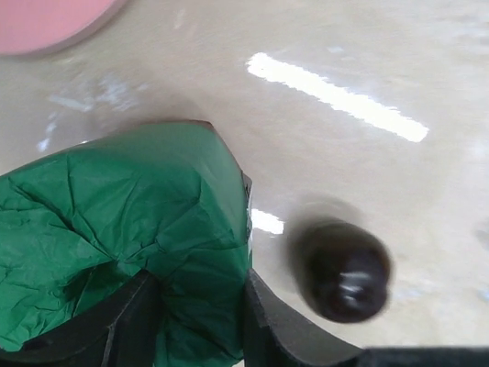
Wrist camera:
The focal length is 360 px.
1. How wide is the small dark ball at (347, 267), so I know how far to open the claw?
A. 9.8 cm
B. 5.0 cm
B
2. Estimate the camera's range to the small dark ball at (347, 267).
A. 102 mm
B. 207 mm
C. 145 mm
B
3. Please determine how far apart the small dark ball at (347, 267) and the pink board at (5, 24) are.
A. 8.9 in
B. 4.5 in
A
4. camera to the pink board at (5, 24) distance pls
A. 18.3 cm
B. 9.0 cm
A
